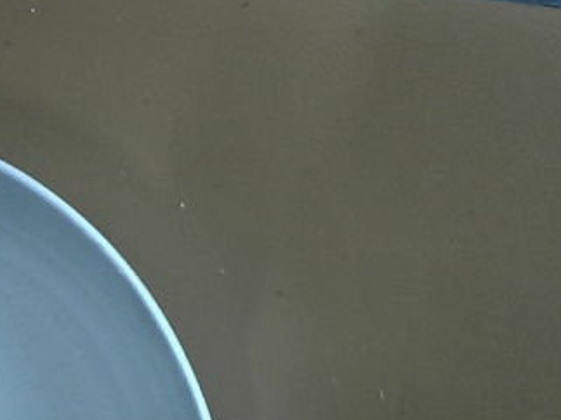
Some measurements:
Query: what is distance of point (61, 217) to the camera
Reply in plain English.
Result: Point (61, 217) sits about 22 centimeters away.
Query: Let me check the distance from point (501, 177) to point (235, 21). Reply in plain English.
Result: It comes to 9 centimeters.
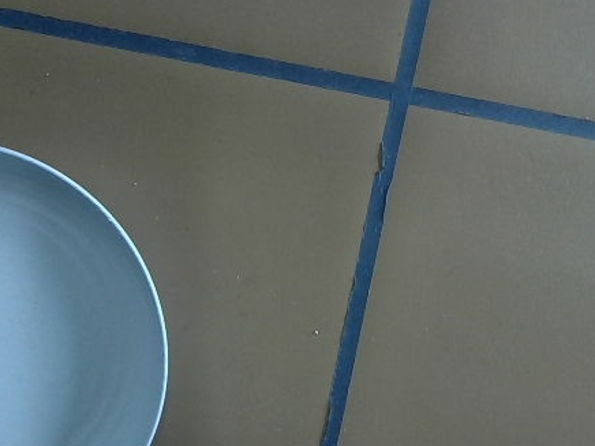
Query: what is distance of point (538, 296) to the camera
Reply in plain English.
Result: Point (538, 296) sits about 37 centimeters away.
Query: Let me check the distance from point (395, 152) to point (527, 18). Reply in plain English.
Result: It comes to 10 centimeters.
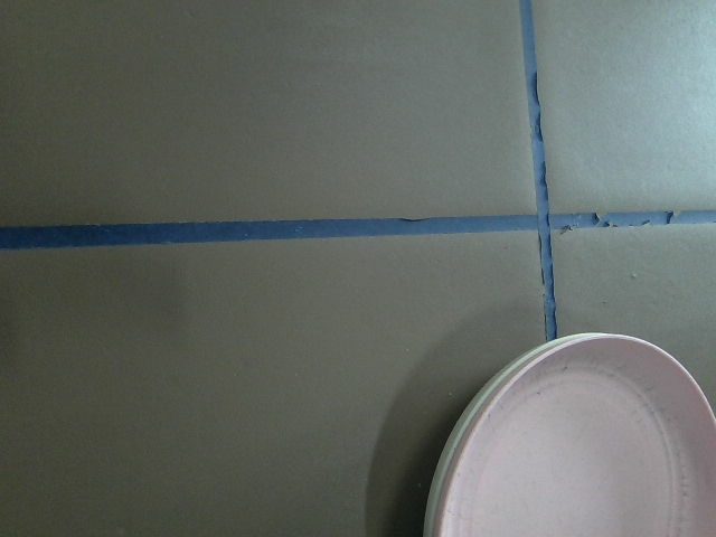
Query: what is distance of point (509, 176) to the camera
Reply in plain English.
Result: Point (509, 176) sits about 33 centimeters away.
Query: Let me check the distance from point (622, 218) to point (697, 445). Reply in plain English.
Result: It comes to 16 centimeters.
